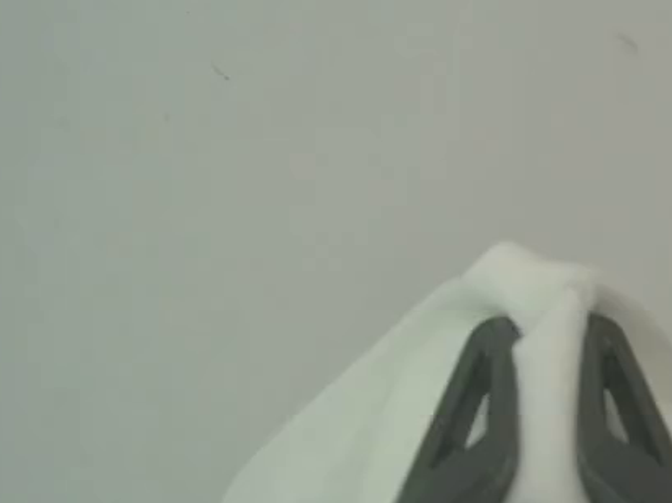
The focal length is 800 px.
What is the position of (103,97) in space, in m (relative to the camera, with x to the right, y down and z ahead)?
(-0.108, -0.075, 0.433)

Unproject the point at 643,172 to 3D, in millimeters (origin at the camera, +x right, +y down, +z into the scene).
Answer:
(150, -39, 383)

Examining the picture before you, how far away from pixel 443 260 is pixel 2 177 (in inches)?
8.60

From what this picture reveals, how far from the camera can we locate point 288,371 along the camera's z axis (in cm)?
44.1

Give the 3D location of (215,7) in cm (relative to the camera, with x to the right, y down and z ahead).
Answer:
(-5.6, -11.7, 41.5)

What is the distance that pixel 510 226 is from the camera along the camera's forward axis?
40.3 centimetres

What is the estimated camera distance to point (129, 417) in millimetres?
463

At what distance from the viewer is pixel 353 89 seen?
407mm

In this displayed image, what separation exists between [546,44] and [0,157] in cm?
27.2

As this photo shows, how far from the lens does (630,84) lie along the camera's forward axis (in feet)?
1.238

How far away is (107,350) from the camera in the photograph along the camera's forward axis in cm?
45.8

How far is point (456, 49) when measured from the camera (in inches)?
15.51

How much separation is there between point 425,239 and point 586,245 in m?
0.081

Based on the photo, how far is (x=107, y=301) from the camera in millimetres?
453

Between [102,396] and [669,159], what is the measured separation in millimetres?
313

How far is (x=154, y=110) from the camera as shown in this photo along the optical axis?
0.430 meters
